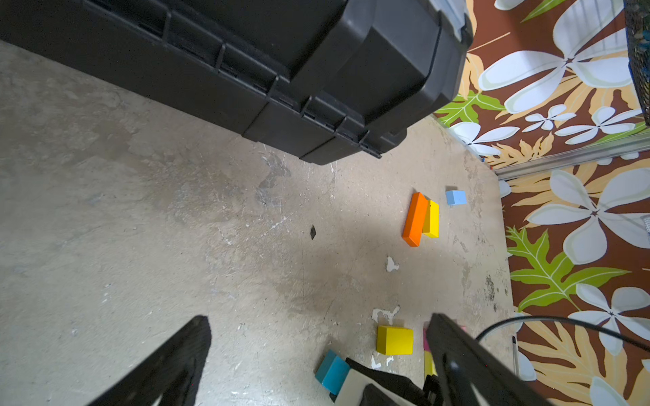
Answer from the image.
> How far away along the pointing direction is the toolbox located at (246, 70) from the gripper fingertips?
4 in
> With depth held fixed, what translation aligns the gripper with the toolbox located at (246, 70)?
left by 2 in, up by 4 in
